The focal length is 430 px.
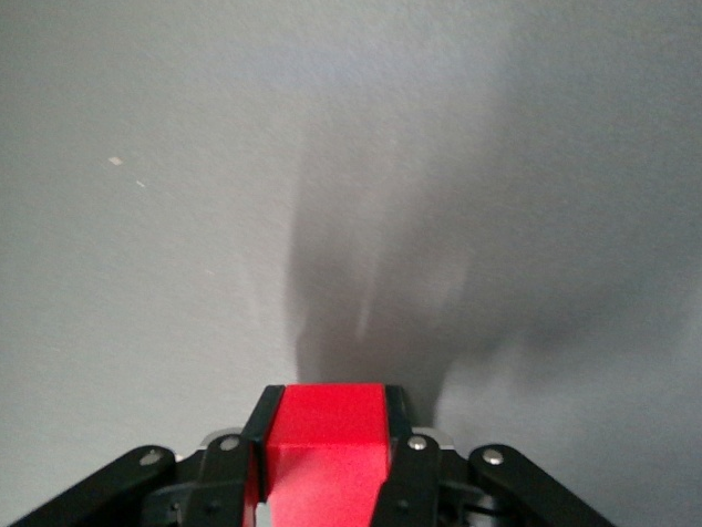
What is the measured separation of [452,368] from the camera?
0.509 ft

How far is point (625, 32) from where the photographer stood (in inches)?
4.95

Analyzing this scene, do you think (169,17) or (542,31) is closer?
(542,31)

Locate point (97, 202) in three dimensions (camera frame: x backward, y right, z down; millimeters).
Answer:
(-169, -101, -24)

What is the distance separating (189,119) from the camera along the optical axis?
15.6 cm

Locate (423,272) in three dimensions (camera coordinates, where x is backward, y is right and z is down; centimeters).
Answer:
(-15.1, 2.5, 0.3)

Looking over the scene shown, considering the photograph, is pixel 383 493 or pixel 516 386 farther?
pixel 516 386

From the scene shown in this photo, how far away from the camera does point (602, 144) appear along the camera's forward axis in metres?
0.132

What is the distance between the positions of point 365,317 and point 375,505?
3.06 inches

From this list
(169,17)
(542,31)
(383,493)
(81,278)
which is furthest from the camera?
(81,278)

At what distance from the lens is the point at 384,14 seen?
0.449 ft

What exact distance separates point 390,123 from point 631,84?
74 millimetres

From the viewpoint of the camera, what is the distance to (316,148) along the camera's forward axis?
0.149 meters

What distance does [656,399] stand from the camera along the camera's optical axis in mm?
143

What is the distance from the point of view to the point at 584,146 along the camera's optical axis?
13.4 centimetres

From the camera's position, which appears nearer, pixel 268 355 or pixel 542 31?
pixel 542 31

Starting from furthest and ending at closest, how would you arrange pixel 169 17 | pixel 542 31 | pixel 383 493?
pixel 169 17, pixel 542 31, pixel 383 493

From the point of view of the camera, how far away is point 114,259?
0.568 feet

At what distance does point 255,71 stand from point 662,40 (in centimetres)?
12.7

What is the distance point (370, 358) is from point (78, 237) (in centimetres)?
12.8

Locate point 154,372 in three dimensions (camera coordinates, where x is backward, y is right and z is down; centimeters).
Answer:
(-18.0, -8.3, 4.6)

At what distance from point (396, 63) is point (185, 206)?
0.303 feet

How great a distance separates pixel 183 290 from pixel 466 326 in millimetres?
110
